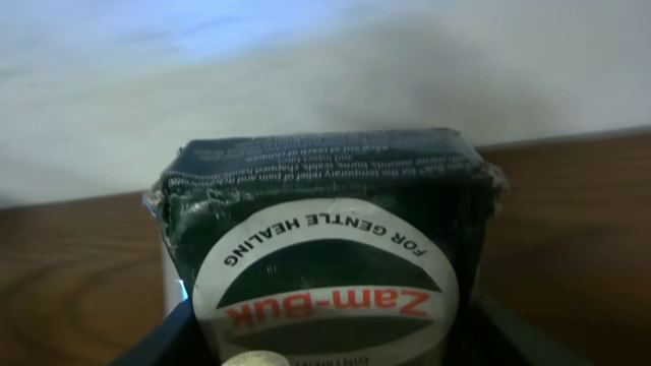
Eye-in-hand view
**Next: the spot at (612, 320) or the spot at (547, 195), which is closer to the camera?
A: the spot at (547, 195) B: the spot at (612, 320)**
B

**Judge whether the spot at (251, 250) lies more than 10 cm away from the camera.
A: Yes B: No**
B

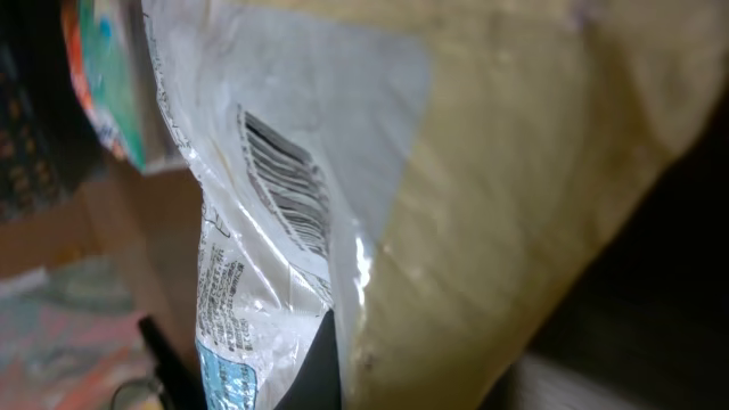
**Next: the spot at (286, 56) or the spot at (133, 57), which is closer to the camera?
A: the spot at (133, 57) B: the spot at (286, 56)**
B

**Judge whether the spot at (475, 329) lies more than 20 cm away from the camera.
A: Yes B: No**
B

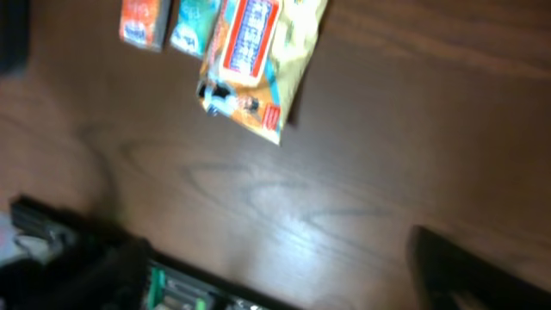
**Next: the spot at (429, 209) or the spot at (103, 110), which is closer to the camera?
A: the spot at (103, 110) B: the spot at (429, 209)**
B

**Judge whether the spot at (187, 148) lies more than 20 cm away from the camera.
A: No B: Yes**
B

